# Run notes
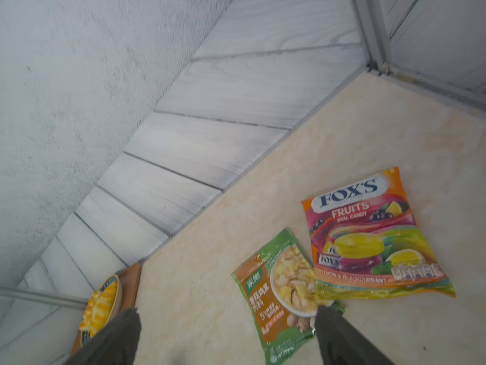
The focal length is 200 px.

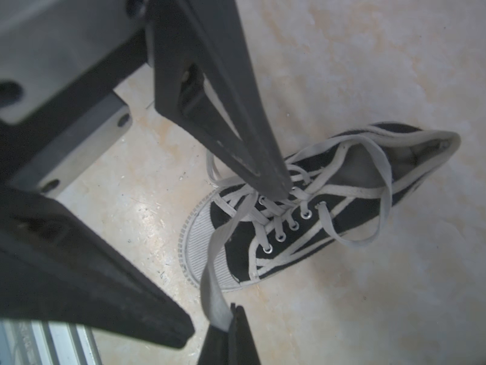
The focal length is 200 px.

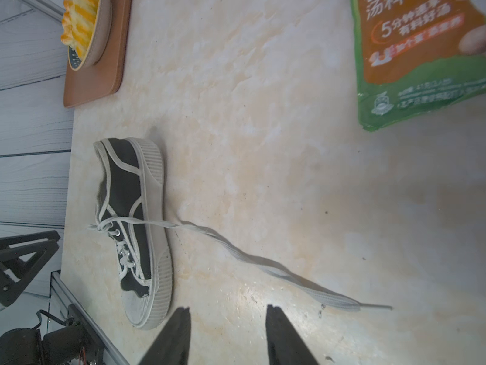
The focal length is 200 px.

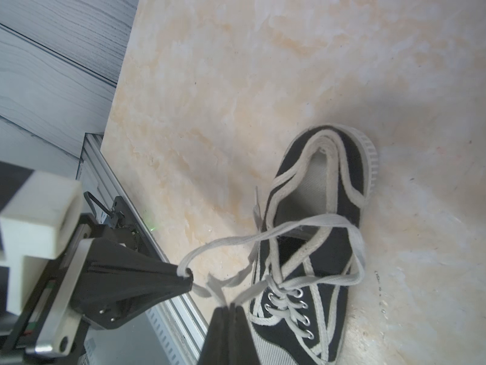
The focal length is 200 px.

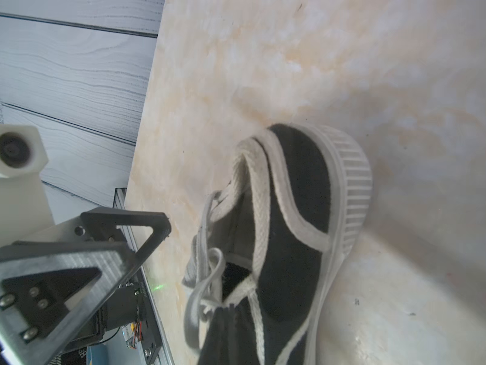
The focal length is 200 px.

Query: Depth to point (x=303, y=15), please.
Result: Roughly 164 mm.
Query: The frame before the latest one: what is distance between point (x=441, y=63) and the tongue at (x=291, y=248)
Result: Roughly 170 mm.
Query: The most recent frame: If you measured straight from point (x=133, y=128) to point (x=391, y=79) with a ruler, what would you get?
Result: Roughly 516 mm.
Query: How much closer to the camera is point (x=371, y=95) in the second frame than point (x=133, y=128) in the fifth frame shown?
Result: 246 mm.
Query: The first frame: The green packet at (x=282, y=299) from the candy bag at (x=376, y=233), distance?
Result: Roughly 150 mm.
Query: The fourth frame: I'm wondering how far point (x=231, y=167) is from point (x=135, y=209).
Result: Roughly 245 mm.
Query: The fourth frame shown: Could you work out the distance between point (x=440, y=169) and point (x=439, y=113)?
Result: Roughly 38 mm.
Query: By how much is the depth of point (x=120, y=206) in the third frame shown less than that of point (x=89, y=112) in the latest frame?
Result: 199 mm.
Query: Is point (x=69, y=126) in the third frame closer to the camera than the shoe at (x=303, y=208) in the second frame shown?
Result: No.
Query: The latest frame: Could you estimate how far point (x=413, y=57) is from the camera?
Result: Roughly 117 mm.
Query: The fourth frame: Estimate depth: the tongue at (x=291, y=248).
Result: Roughly 151 mm.
